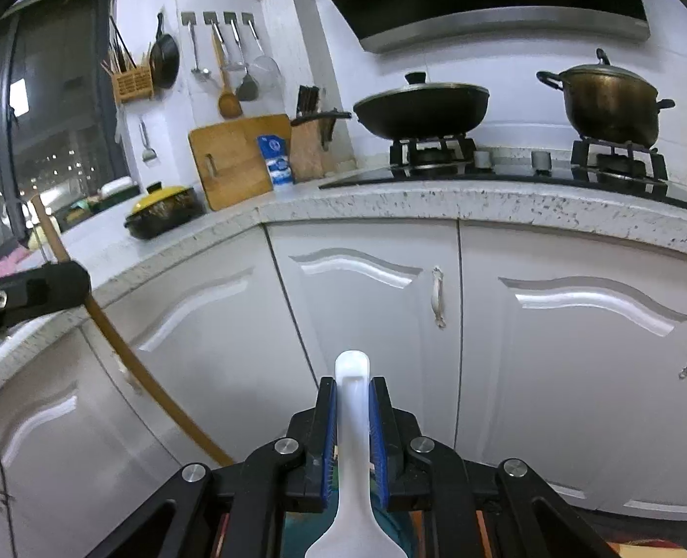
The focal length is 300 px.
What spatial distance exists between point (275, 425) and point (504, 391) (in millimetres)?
625

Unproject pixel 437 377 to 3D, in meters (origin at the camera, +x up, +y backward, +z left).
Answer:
(-0.194, -0.559, -0.189)

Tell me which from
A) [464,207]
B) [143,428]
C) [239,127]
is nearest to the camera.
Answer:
[464,207]

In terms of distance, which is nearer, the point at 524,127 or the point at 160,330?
the point at 160,330

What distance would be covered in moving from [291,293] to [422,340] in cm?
35.7

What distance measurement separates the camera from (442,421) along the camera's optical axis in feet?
2.00

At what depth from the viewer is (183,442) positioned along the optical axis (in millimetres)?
557

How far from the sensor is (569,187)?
0.31 meters

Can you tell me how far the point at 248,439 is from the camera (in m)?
0.71

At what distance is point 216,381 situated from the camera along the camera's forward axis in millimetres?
629

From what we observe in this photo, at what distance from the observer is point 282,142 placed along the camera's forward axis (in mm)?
947

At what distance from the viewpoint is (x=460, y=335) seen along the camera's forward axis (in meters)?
0.48

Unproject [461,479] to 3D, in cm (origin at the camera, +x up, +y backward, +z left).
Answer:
(-5.0, -6.0, -3.0)

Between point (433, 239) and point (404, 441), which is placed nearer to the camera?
point (404, 441)

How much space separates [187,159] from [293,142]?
377 mm

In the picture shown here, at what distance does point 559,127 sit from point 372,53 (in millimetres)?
663

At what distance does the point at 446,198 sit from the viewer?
1.228 ft
